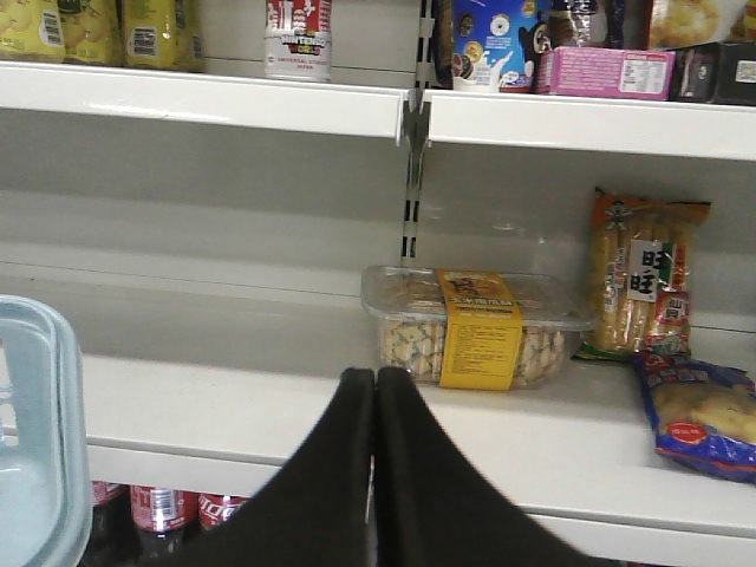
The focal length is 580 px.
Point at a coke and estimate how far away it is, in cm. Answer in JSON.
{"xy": [163, 513], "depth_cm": 62.4}
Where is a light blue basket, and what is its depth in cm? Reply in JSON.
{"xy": [45, 501], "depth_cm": 29.0}
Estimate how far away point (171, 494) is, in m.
0.614
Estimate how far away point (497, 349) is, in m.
0.571
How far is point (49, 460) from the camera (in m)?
0.304
